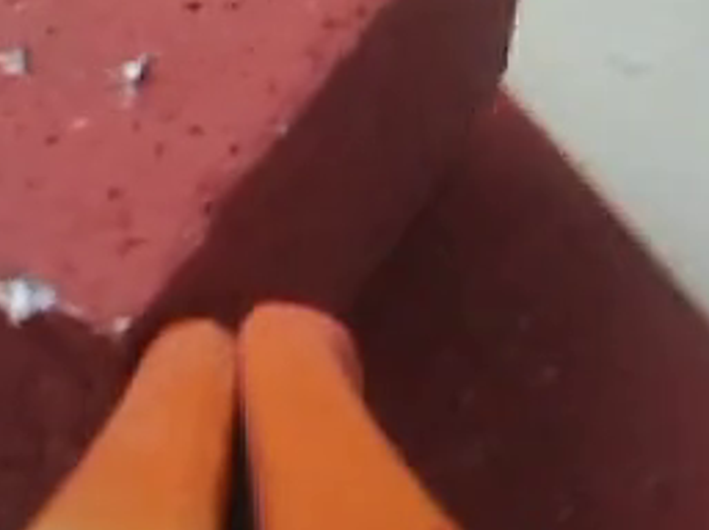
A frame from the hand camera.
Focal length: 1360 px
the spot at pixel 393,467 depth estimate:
3.7 inches
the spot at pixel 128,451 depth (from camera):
3.6 inches
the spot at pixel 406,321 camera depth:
9.1 inches
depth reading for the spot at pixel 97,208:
5.5 inches
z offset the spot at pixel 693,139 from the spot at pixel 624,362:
2.7 inches
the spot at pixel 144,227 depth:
5.4 inches
